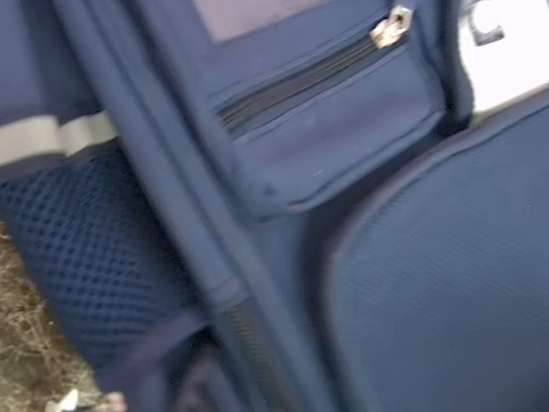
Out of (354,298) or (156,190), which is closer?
(156,190)

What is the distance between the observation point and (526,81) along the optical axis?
23.2cm

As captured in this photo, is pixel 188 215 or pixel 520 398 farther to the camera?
pixel 520 398

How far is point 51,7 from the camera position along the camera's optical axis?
0.138 metres

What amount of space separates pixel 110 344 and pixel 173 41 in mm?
93

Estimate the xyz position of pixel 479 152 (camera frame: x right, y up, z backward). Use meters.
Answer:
(0.078, 0.021, -0.204)

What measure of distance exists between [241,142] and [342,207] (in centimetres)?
4.5

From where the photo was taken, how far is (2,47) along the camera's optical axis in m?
0.128

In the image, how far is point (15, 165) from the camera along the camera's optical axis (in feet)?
0.412

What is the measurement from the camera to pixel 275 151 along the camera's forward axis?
0.161 metres

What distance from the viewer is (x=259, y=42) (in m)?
0.166

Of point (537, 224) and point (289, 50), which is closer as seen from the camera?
point (289, 50)

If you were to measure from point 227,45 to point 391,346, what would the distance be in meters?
0.111

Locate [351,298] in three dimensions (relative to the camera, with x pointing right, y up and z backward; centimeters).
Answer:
(2.3, -2.8, -16.4)

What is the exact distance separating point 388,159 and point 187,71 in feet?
0.271

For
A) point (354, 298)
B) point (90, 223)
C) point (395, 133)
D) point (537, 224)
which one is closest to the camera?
point (90, 223)

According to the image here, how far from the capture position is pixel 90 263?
136mm

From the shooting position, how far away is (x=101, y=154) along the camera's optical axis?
14.2 centimetres

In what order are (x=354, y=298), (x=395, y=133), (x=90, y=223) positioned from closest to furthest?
(x=90, y=223)
(x=354, y=298)
(x=395, y=133)

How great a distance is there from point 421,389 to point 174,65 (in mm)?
131

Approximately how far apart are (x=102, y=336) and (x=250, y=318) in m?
0.048

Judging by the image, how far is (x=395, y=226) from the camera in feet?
0.581

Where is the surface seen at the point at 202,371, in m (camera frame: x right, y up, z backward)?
(-0.024, -0.049, -0.146)
